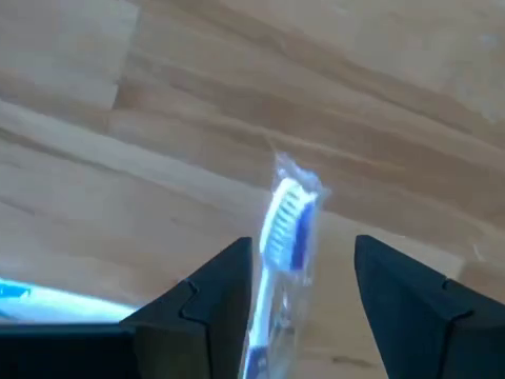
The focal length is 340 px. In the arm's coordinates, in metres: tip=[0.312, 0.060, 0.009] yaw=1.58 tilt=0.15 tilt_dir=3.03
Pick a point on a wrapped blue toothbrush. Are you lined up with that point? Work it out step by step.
Wrapped blue toothbrush: at (286, 225)
Spot straight below the gripper: (305, 229)
Error right in the image ~ -0.007 m
Error up in the image ~ 0.001 m
Image right, in the arm's axes = (cos(yaw), sin(yaw)) = (cos(1.58), sin(1.58)) = (-0.009, 1.000)
Image up, in the arm's axes = (-sin(yaw), cos(yaw)) = (-1.000, -0.009)
Move = error right * image right + error up * image up = -0.007 * (-0.009, 1.000) + 0.001 * (-1.000, -0.009) = (-0.001, -0.007) m
Target = tip + move = (0.312, 0.060) + (-0.001, -0.007) = (0.311, 0.053) m
Length of the move = sqrt((-0.001)**2 + (-0.007)**2) = 0.007 m
Lined up (within 0.02 m)? 0.007 < 0.02, so yes
